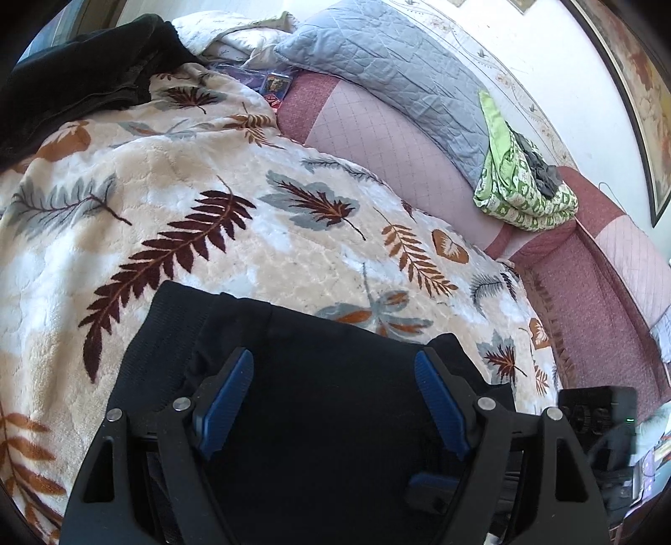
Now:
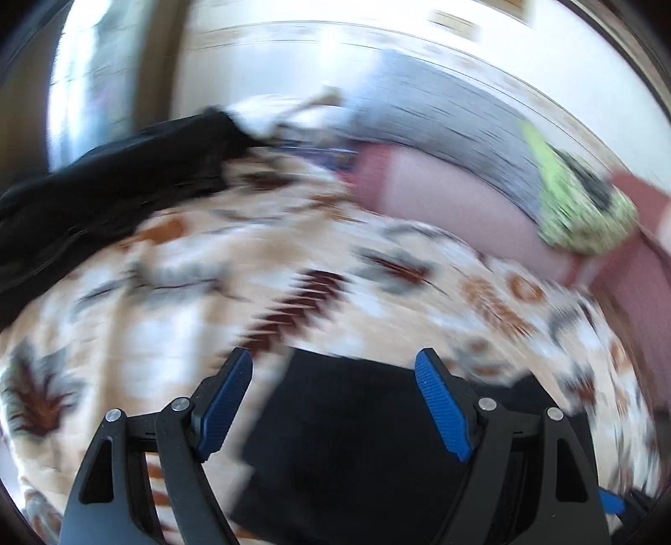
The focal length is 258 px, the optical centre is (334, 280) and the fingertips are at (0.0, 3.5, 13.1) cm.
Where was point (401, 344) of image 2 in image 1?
[305, 284]
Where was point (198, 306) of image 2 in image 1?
[77, 230]
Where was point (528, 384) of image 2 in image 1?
[451, 348]
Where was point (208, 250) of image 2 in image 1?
[101, 163]
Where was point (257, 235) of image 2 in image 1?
[158, 147]
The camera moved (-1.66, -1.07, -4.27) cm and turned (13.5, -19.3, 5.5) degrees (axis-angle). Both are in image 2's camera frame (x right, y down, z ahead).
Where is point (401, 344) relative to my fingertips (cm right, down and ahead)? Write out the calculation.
In image 1: (305, 284)
Lens distortion: small
Corrected for the turn = (305, 284) rotated by (-13.5, 19.3, -5.5) degrees = (397, 346)
Shift in x = 397 - 401 = -4 px, too small to triangulate
Estimated depth ~ 26.3 cm
Right of the camera ~ 7.2 cm
Down from the camera ~ 6.8 cm
From the fingertips = (right, down, depth) - fingertips = (7.2, 6.8, 26.3) - (0.0, 3.5, 13.1) = (7.2, 3.3, 13.2) cm
Between the fingers? no
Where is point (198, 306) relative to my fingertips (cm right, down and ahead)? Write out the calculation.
In image 1: (77, 230)
Lens distortion: too large to triangulate
Estimated depth ~ 21.6 cm
Right of the camera ~ -12.7 cm
Down from the camera ~ 2.4 cm
From the fingertips = (right, down, depth) - fingertips = (-12.7, 2.4, 21.6) - (0.0, 3.5, 13.1) = (-12.7, -1.1, 8.5) cm
Between the fingers? no
